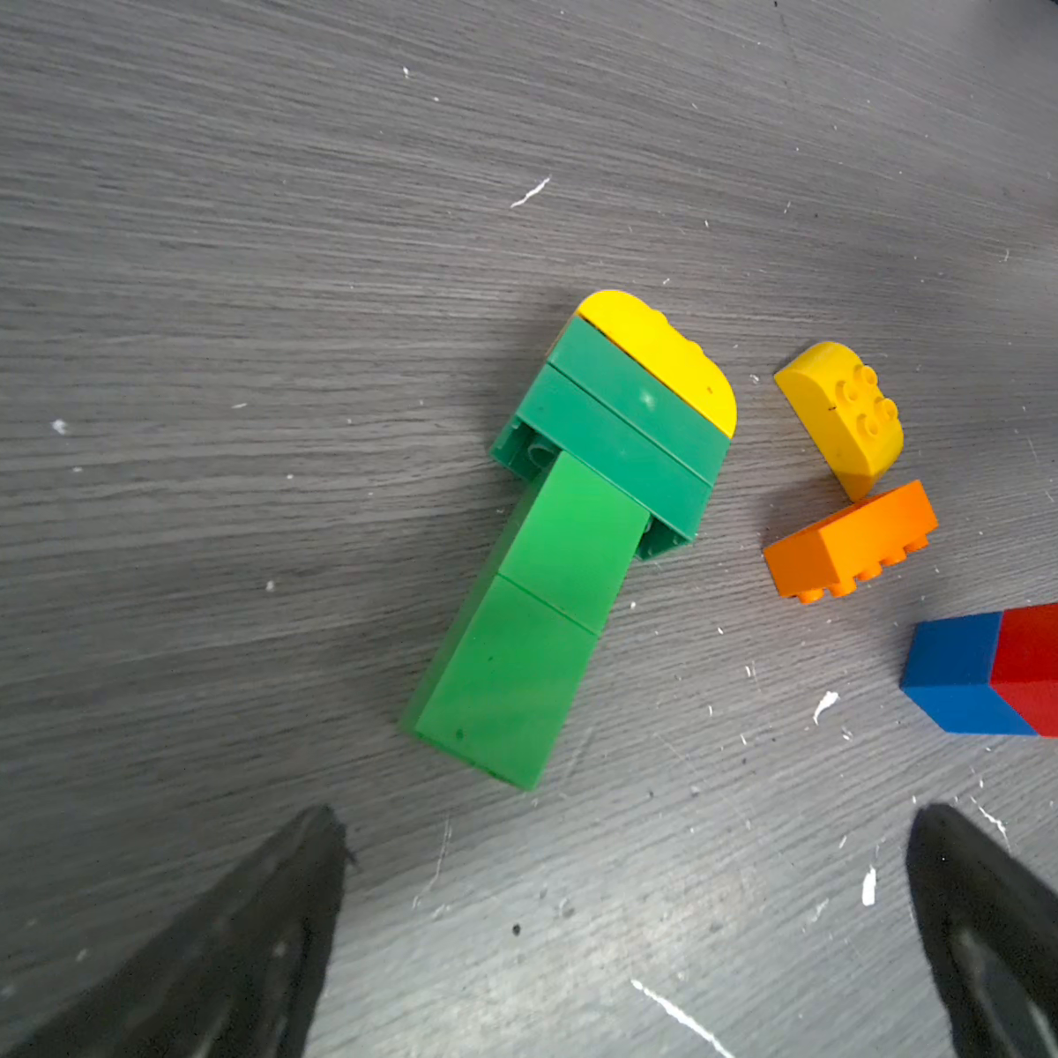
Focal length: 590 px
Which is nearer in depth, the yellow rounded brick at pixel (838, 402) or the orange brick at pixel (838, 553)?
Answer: the orange brick
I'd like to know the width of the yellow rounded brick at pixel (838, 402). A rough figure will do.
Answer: 3 centimetres
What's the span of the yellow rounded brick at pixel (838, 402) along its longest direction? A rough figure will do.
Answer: 6 centimetres
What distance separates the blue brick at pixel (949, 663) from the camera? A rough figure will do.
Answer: 23 centimetres
